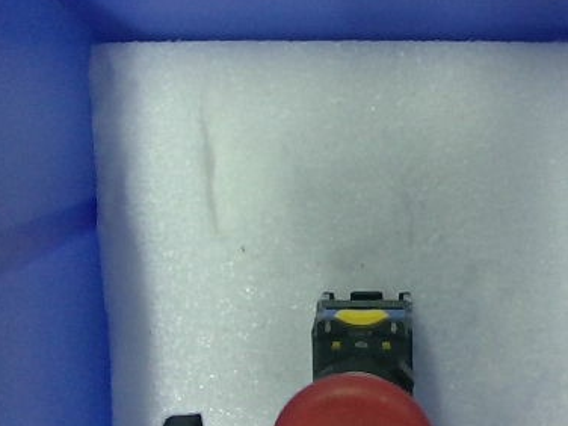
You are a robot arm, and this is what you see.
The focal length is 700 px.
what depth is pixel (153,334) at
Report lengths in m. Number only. 0.243
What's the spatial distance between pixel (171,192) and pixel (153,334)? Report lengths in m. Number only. 0.049
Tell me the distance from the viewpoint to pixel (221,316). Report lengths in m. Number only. 0.239
